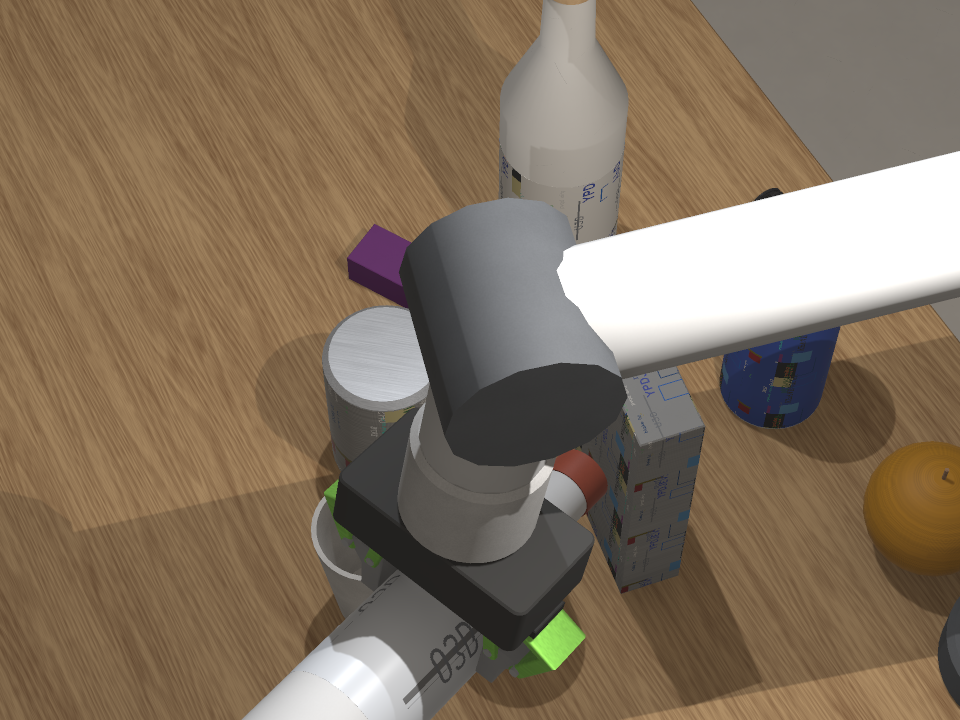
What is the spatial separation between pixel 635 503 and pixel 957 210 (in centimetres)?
41.0

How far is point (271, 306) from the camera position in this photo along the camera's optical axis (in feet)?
4.43

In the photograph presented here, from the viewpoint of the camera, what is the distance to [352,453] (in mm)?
1240

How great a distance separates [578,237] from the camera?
1.26 metres

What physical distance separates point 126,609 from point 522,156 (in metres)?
0.36

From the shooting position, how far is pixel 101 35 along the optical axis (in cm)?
147.8

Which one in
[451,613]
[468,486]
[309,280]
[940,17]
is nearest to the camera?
[468,486]

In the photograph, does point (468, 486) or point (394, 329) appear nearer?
point (468, 486)

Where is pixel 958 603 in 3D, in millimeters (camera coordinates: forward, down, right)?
(1199, 143, 281)

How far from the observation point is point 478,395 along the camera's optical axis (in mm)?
751

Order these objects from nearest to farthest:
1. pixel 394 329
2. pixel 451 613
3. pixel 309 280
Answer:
pixel 451 613 < pixel 394 329 < pixel 309 280

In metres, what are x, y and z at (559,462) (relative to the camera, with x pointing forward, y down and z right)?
(1.013, 0.051, 0.039)

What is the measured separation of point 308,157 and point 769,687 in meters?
0.49

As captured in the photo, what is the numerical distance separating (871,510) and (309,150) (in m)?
0.47

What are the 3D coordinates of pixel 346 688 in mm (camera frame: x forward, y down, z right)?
(896, 144, -59)

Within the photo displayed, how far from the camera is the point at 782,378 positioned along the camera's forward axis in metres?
1.25

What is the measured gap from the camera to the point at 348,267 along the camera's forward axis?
4.434 feet

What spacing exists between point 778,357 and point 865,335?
13.5 cm

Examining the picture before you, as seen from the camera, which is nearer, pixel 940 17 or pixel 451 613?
pixel 451 613

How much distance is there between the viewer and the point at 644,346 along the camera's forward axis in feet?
2.54

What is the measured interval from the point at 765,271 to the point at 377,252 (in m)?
0.60

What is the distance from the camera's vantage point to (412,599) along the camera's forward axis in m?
0.93
